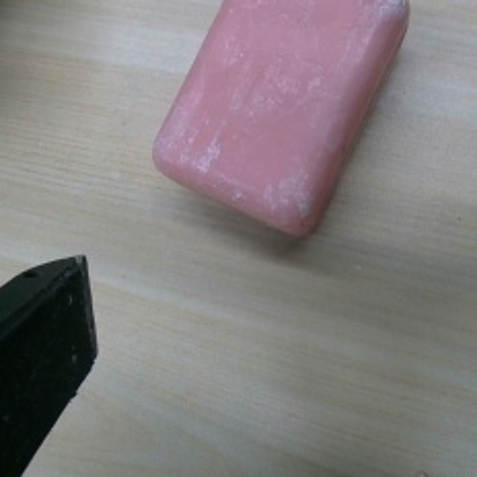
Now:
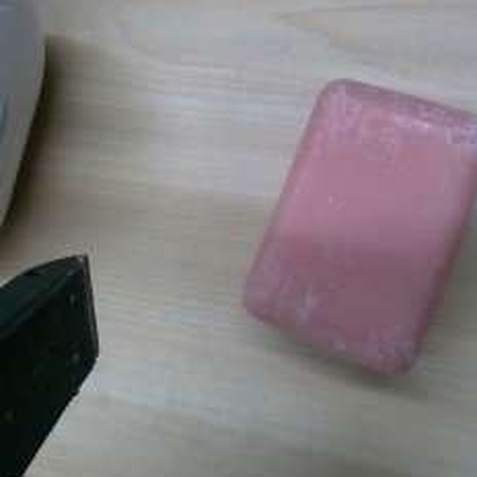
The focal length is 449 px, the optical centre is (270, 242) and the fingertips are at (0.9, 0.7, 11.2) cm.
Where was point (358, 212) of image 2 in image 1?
[267, 67]
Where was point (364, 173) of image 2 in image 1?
[277, 30]
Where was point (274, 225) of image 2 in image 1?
[187, 79]
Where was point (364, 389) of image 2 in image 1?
[272, 262]
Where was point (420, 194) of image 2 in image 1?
[327, 52]
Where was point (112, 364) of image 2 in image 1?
[33, 233]
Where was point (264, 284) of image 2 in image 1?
[171, 134]
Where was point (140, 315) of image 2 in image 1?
[64, 186]
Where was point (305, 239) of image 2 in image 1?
[214, 91]
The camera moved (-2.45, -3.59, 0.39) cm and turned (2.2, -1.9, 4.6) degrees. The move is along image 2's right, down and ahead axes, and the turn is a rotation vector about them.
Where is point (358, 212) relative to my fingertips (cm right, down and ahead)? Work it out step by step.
Match in image 1: (267, 67)
Lens distortion: small
Without the rotation = (267, 67) rotated by (-2.2, 1.9, -4.6) degrees = (269, 87)
Shift in y = 87 - 212 = -125 px
Pixels from centre = 87 - 242 = -155 px
Depth = (focal length × move down - pixels from centre × move ahead) / shift = (449 × (-3.59) - (-155) × 0.39) / (-125) = (-1611.91 - (-60.45)) / (-125) = -1551.46 / (-125) = 12.4 cm
Right of the camera = (x - centre x) × depth / focal length = (358 - 270) × 12.4 / 449 = 2.4 cm
Down from the camera = (y - centre y) × depth / focal length = (212 - 242) × 12.4 / 449 = -0.8 cm
From the fingertips = (right, down, depth) - fingertips = (2.4, -0.8, 12.4) - (0.9, 0.7, 11.2) = (1.5, -1.5, 1.2) cm
If I closed now, would that point be between the fingertips? no
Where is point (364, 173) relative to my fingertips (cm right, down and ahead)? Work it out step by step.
Match in image 1: (277, 30)
Lens distortion: small
Without the rotation = (277, 30) rotated by (-2.2, 1.9, -4.6) degrees = (276, 50)
Shift in y = 50 - 173 = -123 px
Pixels from centre = 50 - 242 = -192 px
Depth = (focal length × move down - pixels from centre × move ahead) / shift = (449 × (-3.59) - (-192) × 0.39) / (-123) = (-1611.91 - (-74.88)) / (-123) = -1537.03 / (-123) = 12.5 cm
Right of the camera = (x - centre x) × depth / focal length = (364 - 270) × 12.5 / 449 = 2.6 cm
Down from the camera = (y - centre y) × depth / focal length = (173 - 242) × 12.5 / 449 = -1.9 cm
From the fingertips = (right, down, depth) - fingertips = (2.6, -1.9, 12.5) - (0.9, 0.7, 11.2) = (1.7, -2.6, 1.3) cm
If I closed now, would that point be between the fingertips? no
